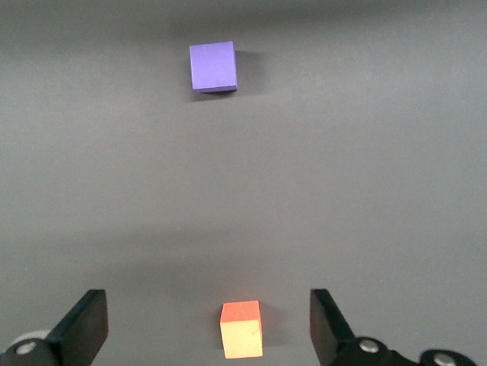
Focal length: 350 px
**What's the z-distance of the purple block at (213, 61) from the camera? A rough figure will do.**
In this image, the depth of the purple block at (213, 61) is roughly 49 cm.

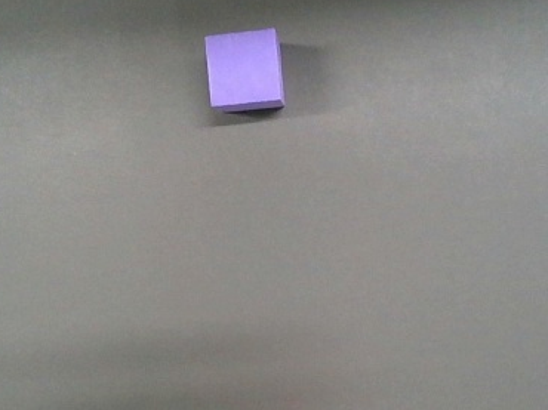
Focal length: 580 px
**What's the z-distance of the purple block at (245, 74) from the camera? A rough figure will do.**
In this image, the depth of the purple block at (245, 74) is roughly 50 cm.

